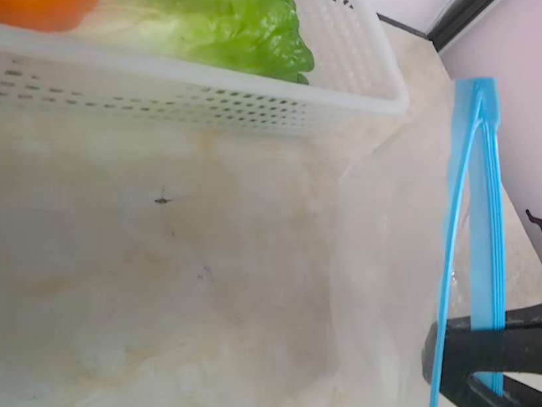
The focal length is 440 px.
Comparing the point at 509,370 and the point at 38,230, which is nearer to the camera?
the point at 509,370

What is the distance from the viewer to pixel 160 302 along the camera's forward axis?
0.327 meters

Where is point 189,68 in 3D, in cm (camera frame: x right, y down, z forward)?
(-4.2, -7.4, 28.3)

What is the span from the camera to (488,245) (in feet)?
0.401

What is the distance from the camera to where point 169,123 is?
0.397 metres

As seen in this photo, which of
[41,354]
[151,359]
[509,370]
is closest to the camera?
[509,370]

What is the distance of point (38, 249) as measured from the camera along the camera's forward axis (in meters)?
0.311

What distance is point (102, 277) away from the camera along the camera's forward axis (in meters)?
0.319

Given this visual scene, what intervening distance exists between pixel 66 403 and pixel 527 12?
0.809 m

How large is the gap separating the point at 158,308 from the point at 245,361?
2.62 inches

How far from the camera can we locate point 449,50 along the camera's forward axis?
0.832 meters

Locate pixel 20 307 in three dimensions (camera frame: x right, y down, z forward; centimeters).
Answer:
(-12.3, 5.1, 29.4)

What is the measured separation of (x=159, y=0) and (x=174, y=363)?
214 mm

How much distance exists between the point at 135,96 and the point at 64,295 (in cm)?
12.1

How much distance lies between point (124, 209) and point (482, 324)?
10.61 inches

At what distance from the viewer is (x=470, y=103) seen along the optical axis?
0.113 m

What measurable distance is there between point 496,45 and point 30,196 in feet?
2.462

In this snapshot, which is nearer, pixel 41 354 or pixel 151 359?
pixel 41 354

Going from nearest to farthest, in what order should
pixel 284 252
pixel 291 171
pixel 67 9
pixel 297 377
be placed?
pixel 67 9 → pixel 297 377 → pixel 284 252 → pixel 291 171

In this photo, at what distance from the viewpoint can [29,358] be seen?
0.934 ft

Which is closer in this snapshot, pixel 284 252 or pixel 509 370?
pixel 509 370

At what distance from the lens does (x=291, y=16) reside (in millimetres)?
333

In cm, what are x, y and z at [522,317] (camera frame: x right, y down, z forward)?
(8.1, 3.6, 12.9)
